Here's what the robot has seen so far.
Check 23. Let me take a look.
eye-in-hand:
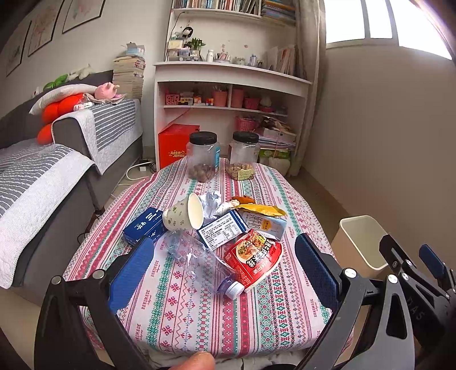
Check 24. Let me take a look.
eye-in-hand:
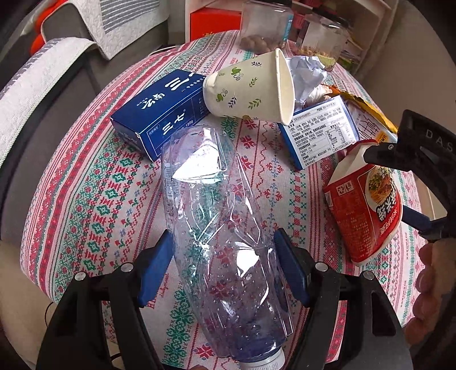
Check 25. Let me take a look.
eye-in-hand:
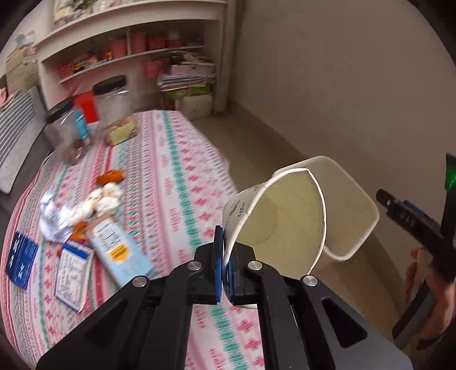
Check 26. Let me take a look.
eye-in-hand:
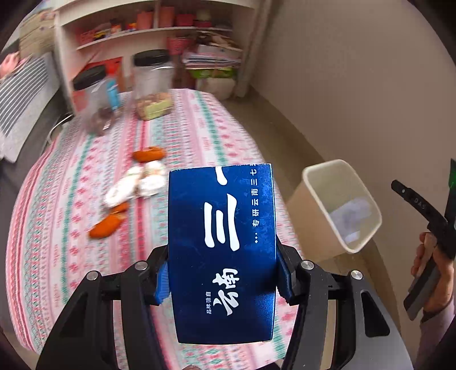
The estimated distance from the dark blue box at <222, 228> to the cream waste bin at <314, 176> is 400 mm.
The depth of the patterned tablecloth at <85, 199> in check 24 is 133 mm.
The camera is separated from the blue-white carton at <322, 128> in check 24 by 154 mm.
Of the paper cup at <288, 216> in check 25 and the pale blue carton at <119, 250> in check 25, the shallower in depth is the paper cup.
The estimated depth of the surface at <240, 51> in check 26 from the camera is 756 mm.
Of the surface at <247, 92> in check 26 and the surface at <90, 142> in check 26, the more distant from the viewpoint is the surface at <247, 92> in check 26.
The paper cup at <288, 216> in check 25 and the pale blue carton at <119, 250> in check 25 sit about 203 mm from each other.
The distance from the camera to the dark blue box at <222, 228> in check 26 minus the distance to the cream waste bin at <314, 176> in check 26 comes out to -324 mm.
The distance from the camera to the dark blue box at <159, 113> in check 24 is 135 mm.
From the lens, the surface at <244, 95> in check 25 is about 913 mm away.
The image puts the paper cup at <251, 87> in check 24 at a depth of 130 mm.
